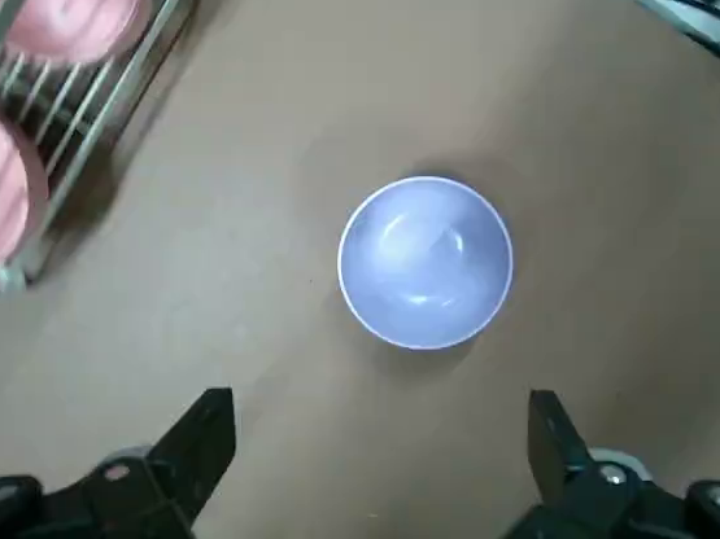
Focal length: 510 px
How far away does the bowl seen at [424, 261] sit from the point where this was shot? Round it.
I'd say 44 cm.
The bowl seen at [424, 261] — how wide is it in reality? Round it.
14 cm wide.
